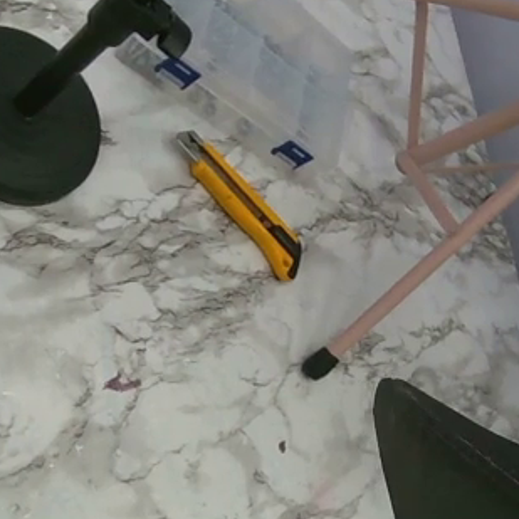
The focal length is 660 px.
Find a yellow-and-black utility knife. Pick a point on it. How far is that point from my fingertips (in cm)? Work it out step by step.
Where the fingertips would meet: pixel (178, 392), depth ≈ 14.9 cm
Yellow-and-black utility knife: pixel (212, 170), depth ≈ 49.7 cm
Forward = object depth - fingertip depth = 49.7 - 14.9 = 34.8 cm
Right of the fingertips ≈ 0.9 cm
Down from the fingertips ≈ -12.3 cm
Distance = √(forward² + right² + down²) = √(34.8² + 0.9² + (-12.3)²) = 36.9 cm
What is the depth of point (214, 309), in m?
0.490
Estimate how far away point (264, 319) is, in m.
0.521
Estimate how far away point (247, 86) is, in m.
0.502
